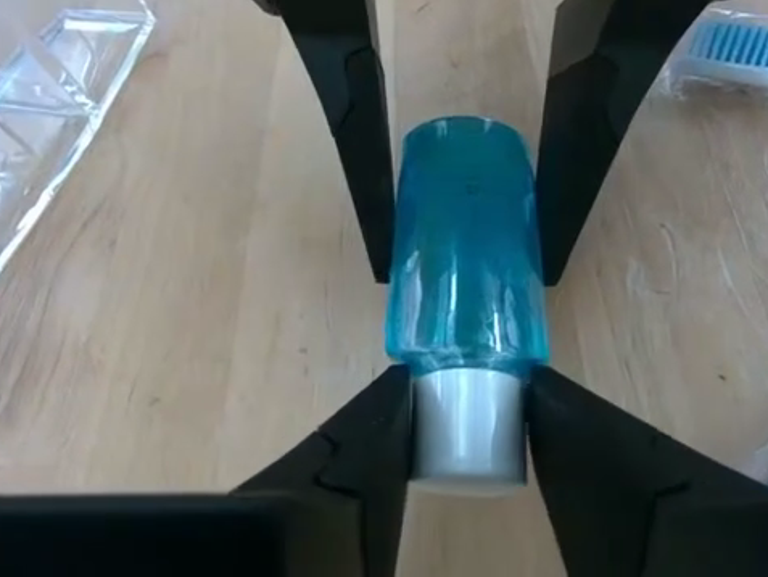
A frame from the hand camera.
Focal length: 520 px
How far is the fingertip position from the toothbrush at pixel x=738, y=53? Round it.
5 inches

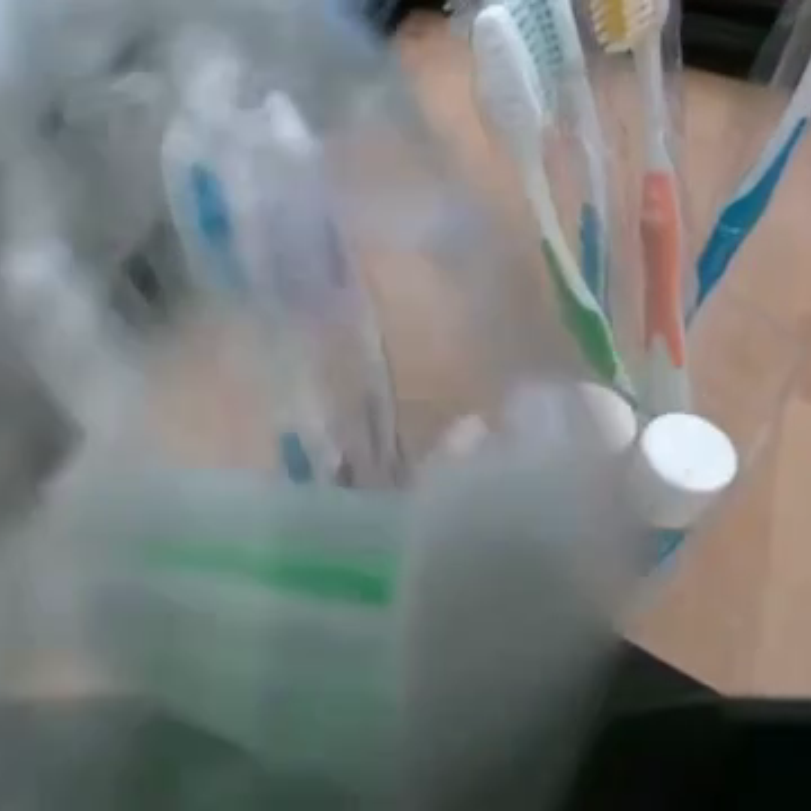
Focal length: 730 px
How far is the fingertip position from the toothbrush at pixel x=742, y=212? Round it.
6 inches

